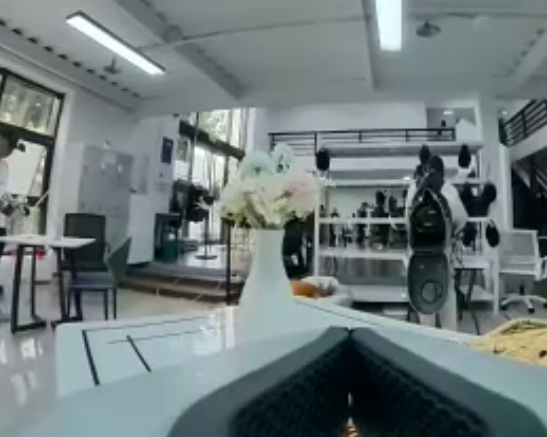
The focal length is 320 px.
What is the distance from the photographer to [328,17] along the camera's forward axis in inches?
104.90

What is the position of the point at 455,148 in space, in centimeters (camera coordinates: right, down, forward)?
(215.7, -81.0, 332.9)

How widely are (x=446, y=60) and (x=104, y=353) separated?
13.385 feet

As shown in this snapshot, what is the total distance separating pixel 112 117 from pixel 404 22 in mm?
4399

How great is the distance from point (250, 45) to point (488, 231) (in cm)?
339.1

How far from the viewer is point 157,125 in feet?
17.526

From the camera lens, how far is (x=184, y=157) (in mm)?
5340

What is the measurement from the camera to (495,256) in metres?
2.991

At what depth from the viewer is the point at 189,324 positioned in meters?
0.678

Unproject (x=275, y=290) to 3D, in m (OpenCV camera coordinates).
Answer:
(0.002, 0.125, 0.559)

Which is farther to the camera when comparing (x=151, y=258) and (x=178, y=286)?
(x=151, y=258)

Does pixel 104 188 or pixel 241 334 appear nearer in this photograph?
pixel 241 334

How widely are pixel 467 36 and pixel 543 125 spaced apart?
3.113m

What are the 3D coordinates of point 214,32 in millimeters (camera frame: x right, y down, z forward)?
(-698, -1931, 3078)

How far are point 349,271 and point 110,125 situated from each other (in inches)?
164.56

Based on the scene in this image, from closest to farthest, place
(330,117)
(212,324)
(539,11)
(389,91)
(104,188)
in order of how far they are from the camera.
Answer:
1. (212,324)
2. (539,11)
3. (389,91)
4. (104,188)
5. (330,117)

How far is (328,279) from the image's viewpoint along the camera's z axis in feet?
10.635

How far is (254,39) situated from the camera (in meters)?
3.202

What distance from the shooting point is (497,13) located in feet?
6.765

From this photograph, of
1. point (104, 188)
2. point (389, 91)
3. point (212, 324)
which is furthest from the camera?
point (104, 188)

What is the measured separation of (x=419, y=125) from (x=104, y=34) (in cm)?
443.5

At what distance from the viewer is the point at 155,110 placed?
4913 mm

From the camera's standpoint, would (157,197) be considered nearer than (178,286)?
No
